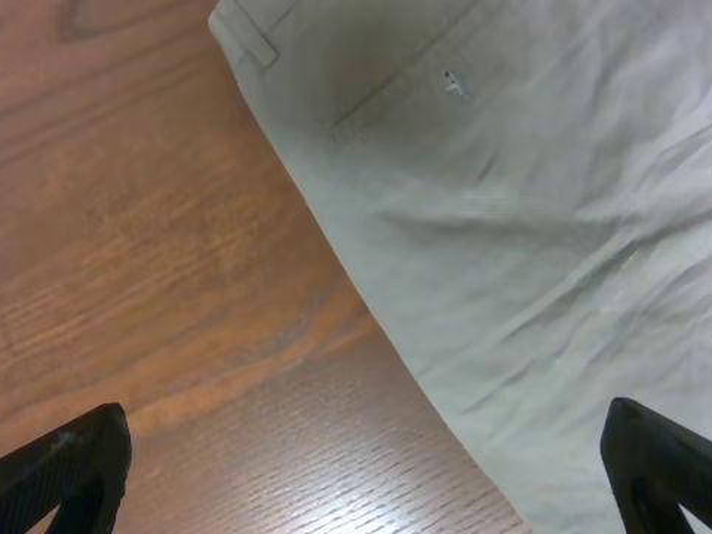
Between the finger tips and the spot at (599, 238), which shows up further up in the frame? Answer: the spot at (599, 238)
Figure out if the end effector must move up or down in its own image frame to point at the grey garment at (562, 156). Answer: up
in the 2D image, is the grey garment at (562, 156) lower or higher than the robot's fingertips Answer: higher
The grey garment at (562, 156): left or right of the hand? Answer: right
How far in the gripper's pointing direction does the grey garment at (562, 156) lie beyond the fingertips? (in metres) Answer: 0.182 m
